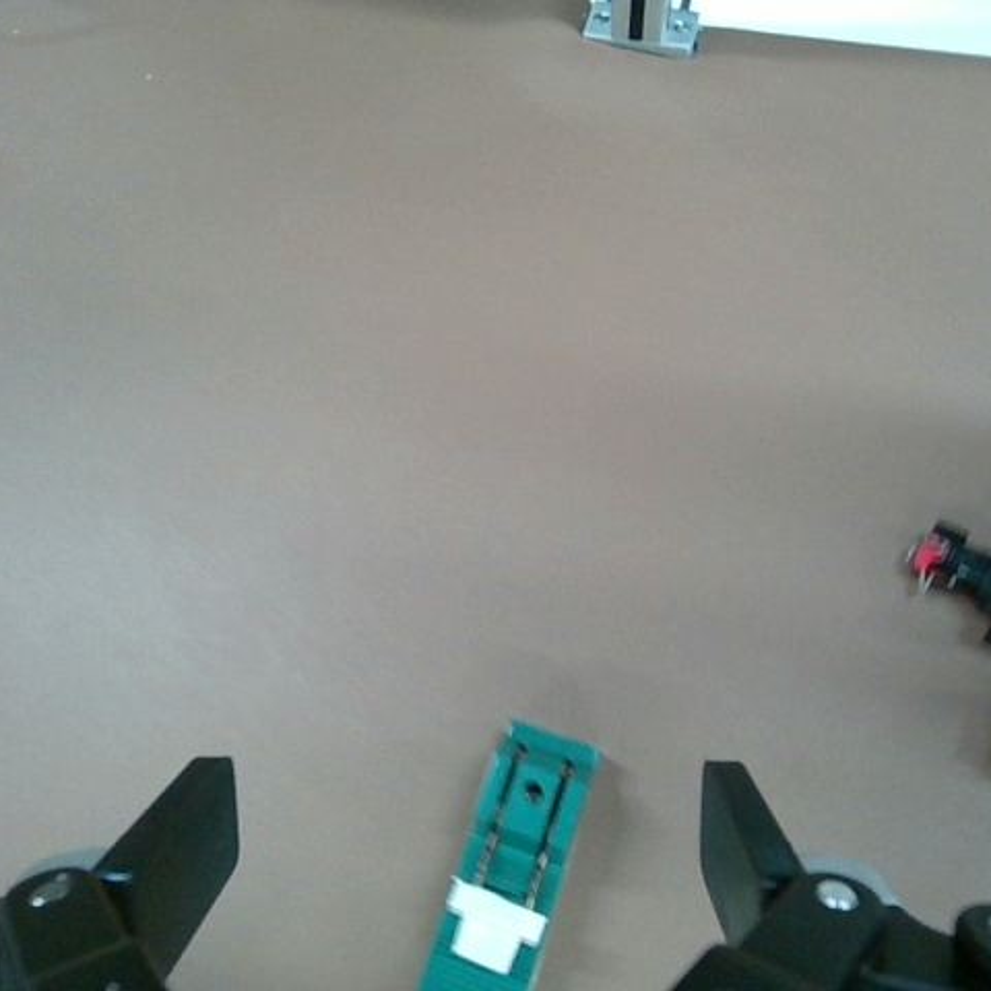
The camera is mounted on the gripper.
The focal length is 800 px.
The gap between the jaw tips and the load switch is about 0.188 metres.
